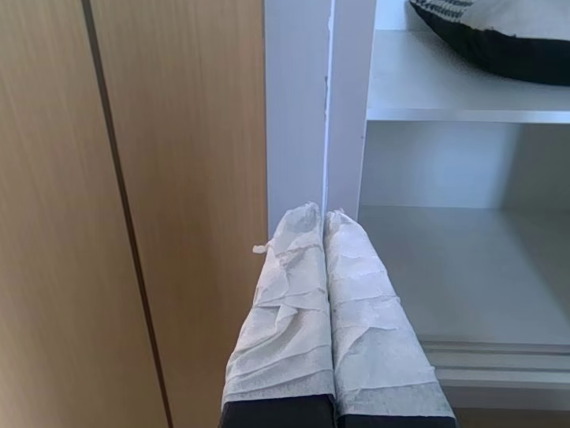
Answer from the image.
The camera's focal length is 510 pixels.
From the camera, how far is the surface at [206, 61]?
roughly 58.1 centimetres
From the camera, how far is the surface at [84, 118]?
roughly 61.8 centimetres
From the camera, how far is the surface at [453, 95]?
roughly 80.6 centimetres
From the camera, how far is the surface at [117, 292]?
roughly 74.0 centimetres
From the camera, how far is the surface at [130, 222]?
roughly 68.3 centimetres
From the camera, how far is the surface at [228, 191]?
roughly 65.5 centimetres
